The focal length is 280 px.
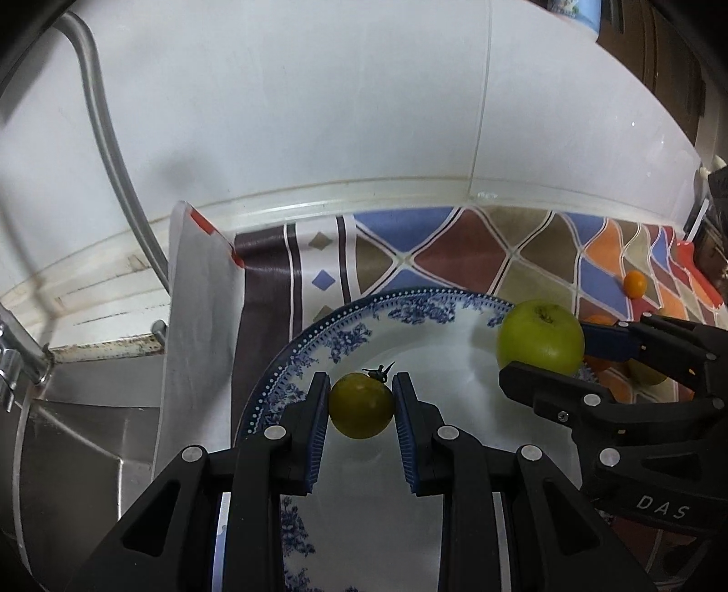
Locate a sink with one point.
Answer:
(91, 410)

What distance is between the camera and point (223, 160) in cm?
16.7

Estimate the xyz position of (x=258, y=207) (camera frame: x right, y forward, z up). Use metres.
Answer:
(-0.081, 0.200, 0.080)

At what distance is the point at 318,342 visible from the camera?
0.160 m

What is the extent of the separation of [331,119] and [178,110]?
11.3cm

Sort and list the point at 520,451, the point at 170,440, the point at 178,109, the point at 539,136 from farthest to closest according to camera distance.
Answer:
the point at 539,136, the point at 178,109, the point at 170,440, the point at 520,451

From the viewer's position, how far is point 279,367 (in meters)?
0.147

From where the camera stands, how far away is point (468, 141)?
7.36 inches

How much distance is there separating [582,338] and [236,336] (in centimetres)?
19.9

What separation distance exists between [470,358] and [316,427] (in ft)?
0.364

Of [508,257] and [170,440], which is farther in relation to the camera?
[508,257]

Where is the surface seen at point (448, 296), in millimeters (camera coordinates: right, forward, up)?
(59, 184, 9)

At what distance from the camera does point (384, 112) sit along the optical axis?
164mm

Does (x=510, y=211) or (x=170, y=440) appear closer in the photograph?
(x=170, y=440)

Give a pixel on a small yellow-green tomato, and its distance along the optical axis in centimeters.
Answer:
(361, 405), 10.3 centimeters

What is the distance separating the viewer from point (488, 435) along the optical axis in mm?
128

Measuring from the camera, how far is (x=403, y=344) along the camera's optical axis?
16.6cm

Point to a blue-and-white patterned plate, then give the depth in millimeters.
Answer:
[318, 337], 162 millimeters

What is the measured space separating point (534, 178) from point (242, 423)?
313mm

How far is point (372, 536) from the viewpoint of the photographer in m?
0.097
